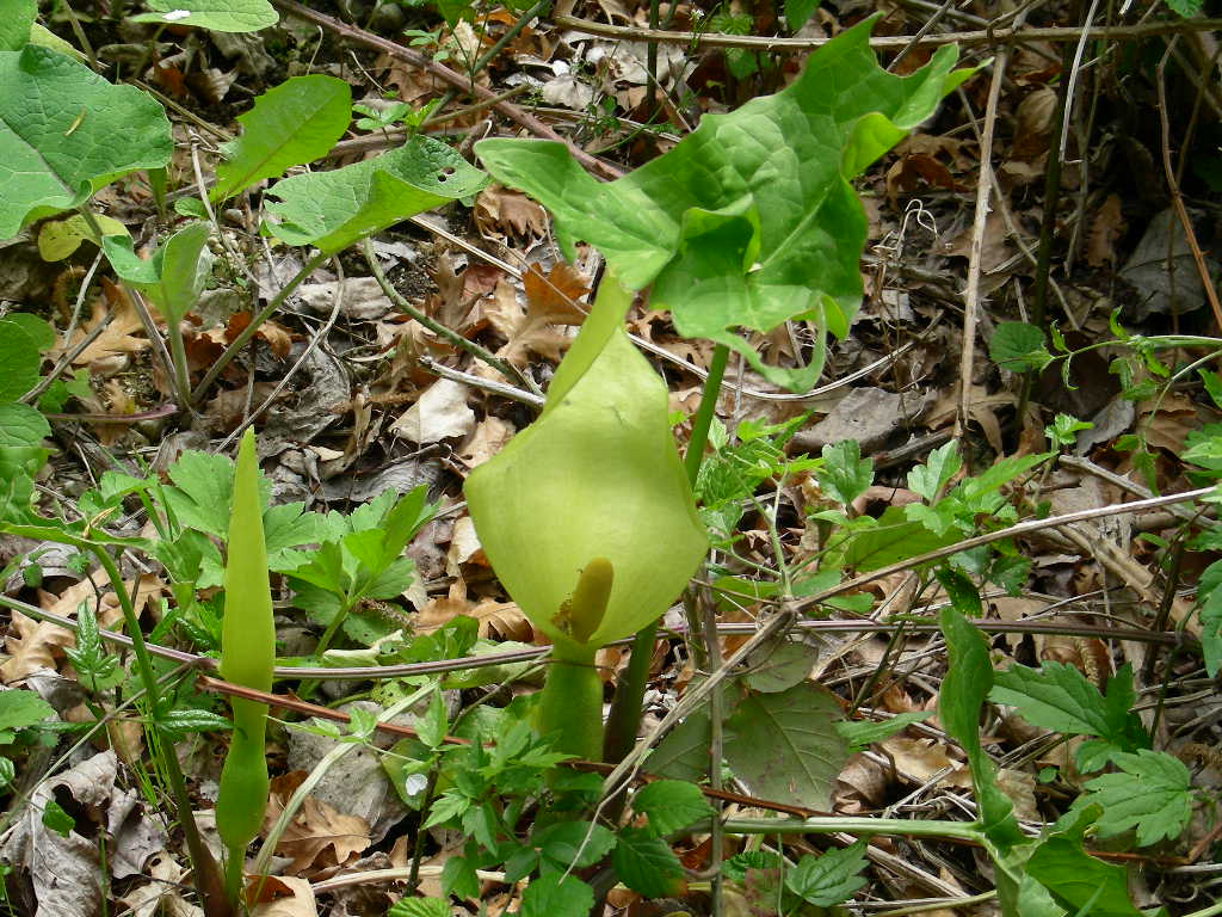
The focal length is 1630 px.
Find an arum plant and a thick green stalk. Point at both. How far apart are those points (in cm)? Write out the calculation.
Arum plant: pixel (590, 515), depth ≈ 63.1 cm
Thick green stalk: pixel (246, 668), depth ≈ 68.9 cm
Gap across the image ≈ 16.0 cm
Depth gap = 68.9 - 63.1 = 5.8 cm
Total distance = √(gap across the image² + depth gap²) = √(16.0² + 5.8²) = 17.0 cm
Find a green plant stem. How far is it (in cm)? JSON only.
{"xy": [647, 633], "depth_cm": 68.9}
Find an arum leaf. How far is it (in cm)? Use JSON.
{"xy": [747, 199], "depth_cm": 58.2}
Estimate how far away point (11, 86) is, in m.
0.816
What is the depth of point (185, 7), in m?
0.942
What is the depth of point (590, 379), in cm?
62.4
